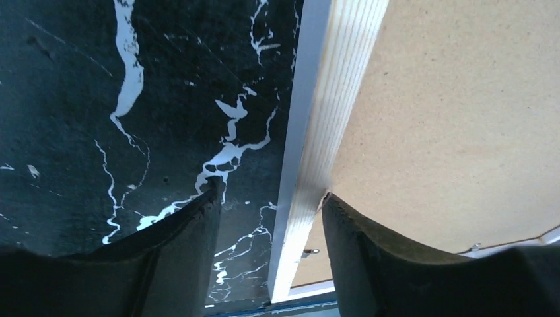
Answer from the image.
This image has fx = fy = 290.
(1) For my depth test, please say which of the surface at 234,59 and the surface at 384,168 is the farther object.
Solution: the surface at 384,168
(2) The surface at 257,291 is less than 18in from camera, true? Return a boolean.
Solution: true
(3) What distance is there between the surface at 228,284 and the surface at 384,168?
Solution: 8.0in
(4) Estimate depth: the surface at 302,259.
Solution: 8.6in
(5) Checking: how far is the surface at 161,149 from my camera right now?
Solution: 4.7in
(6) Is distance camera to the surface at 421,49 smaller than 9in? Return a boolean.
Solution: true
(7) Work out how far the surface at 257,291 is from the surface at 234,59.
Solution: 11.2in
(8) Between the surface at 161,149 and the surface at 421,49, what's the distance?
Solution: 4.1in
